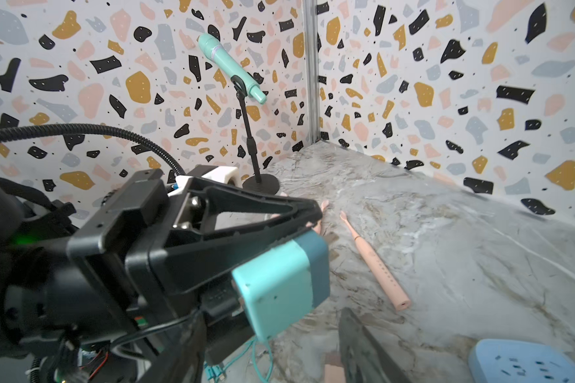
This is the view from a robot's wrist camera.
what depth is the teal charger block near <283, 284> at
No need to be exact. Use a full sentence.
The teal charger block near <283, 284> is at a depth of 9 cm.
